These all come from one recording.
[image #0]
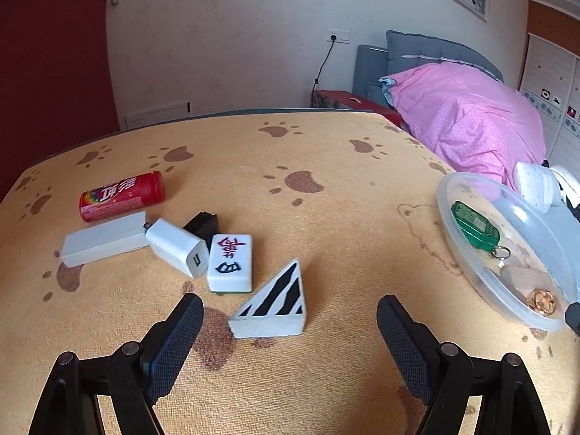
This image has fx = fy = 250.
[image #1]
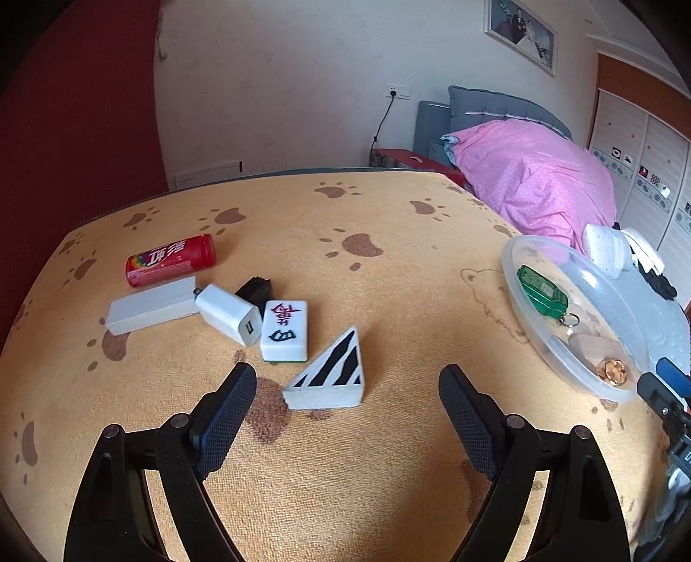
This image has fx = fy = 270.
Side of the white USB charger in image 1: left.
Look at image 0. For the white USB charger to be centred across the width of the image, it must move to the right.
